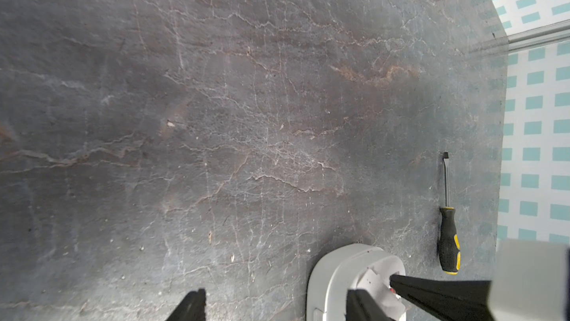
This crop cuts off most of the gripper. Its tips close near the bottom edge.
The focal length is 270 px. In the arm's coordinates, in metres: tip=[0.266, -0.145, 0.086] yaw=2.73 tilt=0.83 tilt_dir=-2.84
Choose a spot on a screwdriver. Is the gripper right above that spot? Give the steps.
Screwdriver: pixel (449, 250)
Spot straight below the gripper: (190, 255)
Gap right in the picture ≈ 0.354 m
Gap up in the picture ≈ -0.061 m
Picture right, in the arm's axes = (cos(yaw), sin(yaw)) = (cos(2.73), sin(2.73)) = (-0.916, 0.400)
Picture up, in the arm's axes = (-sin(yaw), cos(yaw)) = (-0.400, -0.916)
Move = gap right × picture right + gap up × picture up = 0.354 × (-0.916, 0.400) + (-0.061) × (-0.400, -0.916) = (-0.300, 0.197) m
Target = tip + move = (0.266, -0.145) + (-0.300, 0.197) = (-0.034, 0.052) m
Length of the move = √((-0.300)² + 0.197²) = 0.359 m
Lined up (within 0.02 m)? 0.359 ≥ 0.02, so no
